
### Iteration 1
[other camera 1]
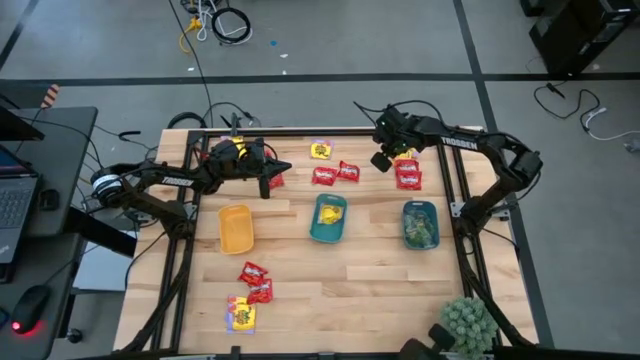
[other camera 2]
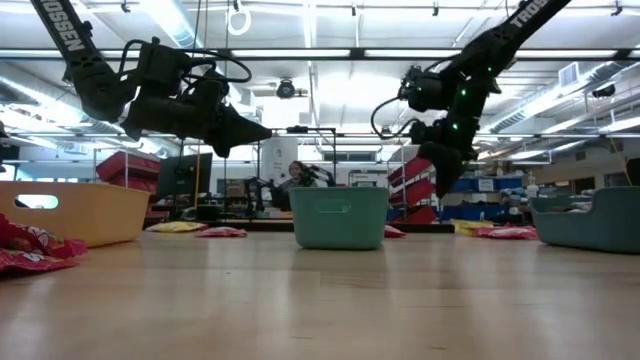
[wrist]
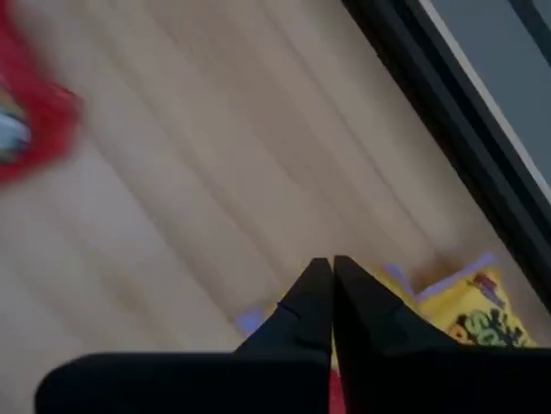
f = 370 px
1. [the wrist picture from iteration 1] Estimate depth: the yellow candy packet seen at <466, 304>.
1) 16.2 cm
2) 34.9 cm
1
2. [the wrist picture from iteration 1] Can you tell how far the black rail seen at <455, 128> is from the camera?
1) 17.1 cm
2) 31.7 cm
1

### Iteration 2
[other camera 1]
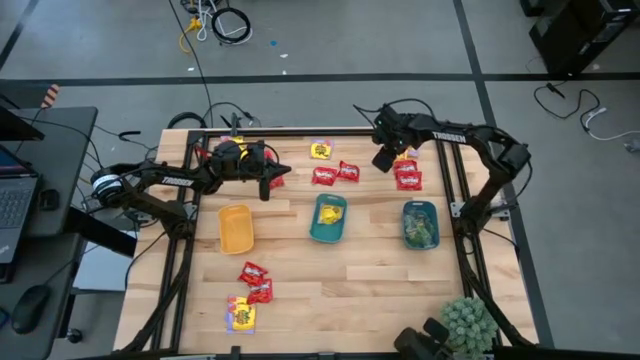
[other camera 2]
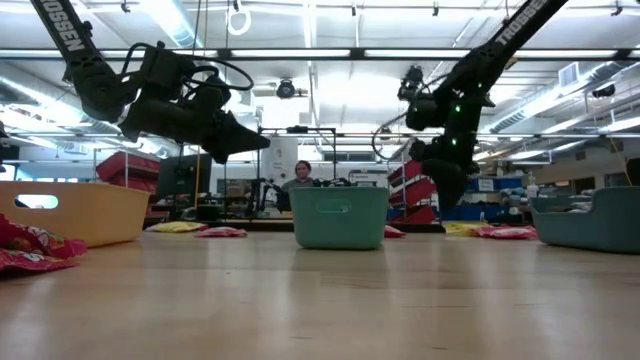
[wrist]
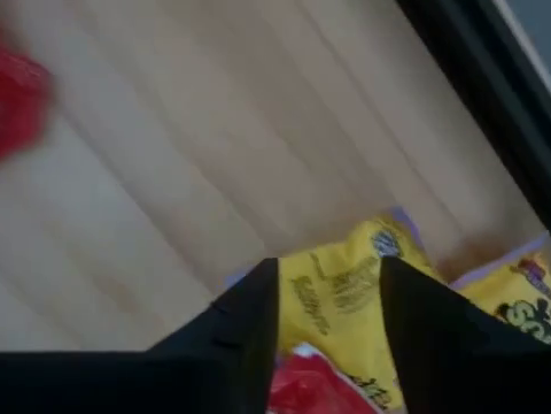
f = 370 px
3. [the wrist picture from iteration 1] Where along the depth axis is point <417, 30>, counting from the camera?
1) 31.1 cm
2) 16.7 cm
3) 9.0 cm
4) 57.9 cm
2
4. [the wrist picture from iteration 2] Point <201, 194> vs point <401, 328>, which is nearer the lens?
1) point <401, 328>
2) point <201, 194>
1
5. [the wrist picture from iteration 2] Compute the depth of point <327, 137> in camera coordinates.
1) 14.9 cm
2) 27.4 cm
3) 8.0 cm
1
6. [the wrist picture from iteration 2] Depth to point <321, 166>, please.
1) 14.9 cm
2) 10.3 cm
1
